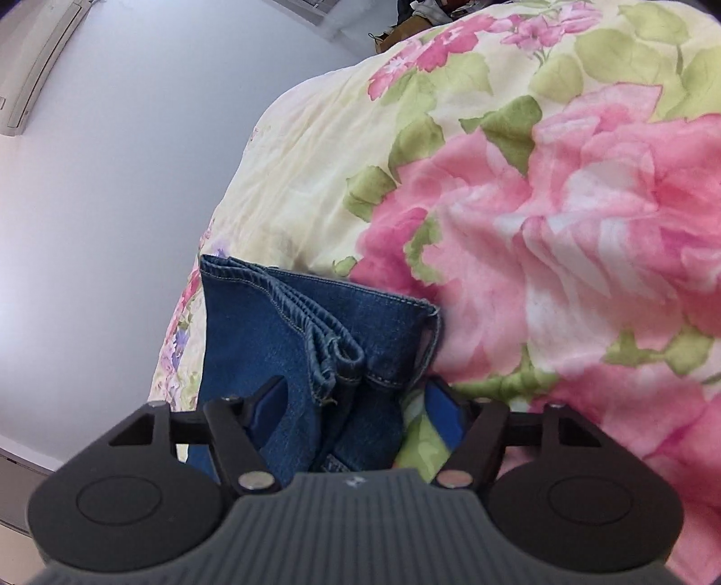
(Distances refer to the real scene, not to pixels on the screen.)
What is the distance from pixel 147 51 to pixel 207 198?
0.94m

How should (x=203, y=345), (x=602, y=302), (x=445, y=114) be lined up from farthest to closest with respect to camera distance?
(x=203, y=345) → (x=445, y=114) → (x=602, y=302)

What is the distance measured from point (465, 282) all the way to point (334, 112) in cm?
25.1

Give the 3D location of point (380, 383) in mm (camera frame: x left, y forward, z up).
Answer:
(-9, 131, -32)

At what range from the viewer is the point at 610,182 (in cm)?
8.6

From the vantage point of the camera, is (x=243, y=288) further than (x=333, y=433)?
Yes

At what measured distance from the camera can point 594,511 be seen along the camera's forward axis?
4.0 cm

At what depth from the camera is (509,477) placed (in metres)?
0.05

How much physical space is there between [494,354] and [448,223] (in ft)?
0.21

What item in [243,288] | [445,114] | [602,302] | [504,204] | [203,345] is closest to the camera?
[602,302]

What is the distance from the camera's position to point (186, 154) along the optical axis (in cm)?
146.0

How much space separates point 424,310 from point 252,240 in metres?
0.27

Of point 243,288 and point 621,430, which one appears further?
point 243,288

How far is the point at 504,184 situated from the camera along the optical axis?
0.413 ft

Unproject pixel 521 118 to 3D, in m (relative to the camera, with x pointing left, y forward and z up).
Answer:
(-0.070, 0.116, 0.079)

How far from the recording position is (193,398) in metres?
0.37

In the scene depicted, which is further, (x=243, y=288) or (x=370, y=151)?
(x=243, y=288)

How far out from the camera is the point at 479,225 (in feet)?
0.43

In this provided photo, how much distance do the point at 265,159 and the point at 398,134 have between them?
37.3cm

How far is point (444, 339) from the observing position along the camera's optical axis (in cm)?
13.7

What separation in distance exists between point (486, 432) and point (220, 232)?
23.30 inches

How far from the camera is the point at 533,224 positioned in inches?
4.11

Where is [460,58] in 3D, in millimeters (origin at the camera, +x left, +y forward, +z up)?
(-58, 146, 138)
